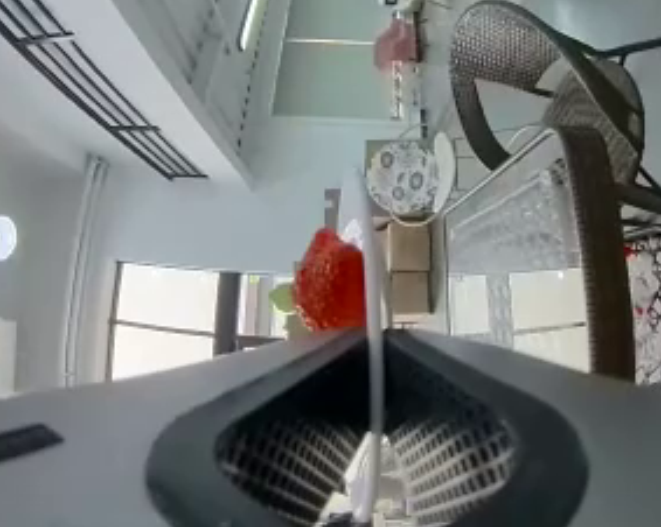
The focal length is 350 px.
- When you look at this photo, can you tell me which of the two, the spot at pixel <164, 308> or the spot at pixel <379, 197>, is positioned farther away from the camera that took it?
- The spot at pixel <164, 308> is farther.
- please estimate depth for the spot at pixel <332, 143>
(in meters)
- It's 4.10 m away.
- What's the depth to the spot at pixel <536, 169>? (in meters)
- Around 0.40 m.
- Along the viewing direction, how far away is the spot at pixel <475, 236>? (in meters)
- It's 0.67 m away.
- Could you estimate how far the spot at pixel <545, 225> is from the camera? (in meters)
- Close to 0.40 m.
